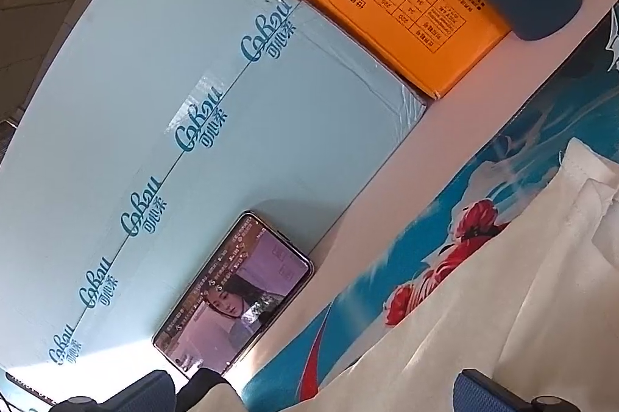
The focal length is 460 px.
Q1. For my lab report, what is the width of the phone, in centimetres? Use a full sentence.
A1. From the image, the width of the phone is estimated at 7 centimetres.

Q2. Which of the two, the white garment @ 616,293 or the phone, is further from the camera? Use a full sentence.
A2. Comparing the phone and the white garment @ 616,293, the more distant object is the phone.

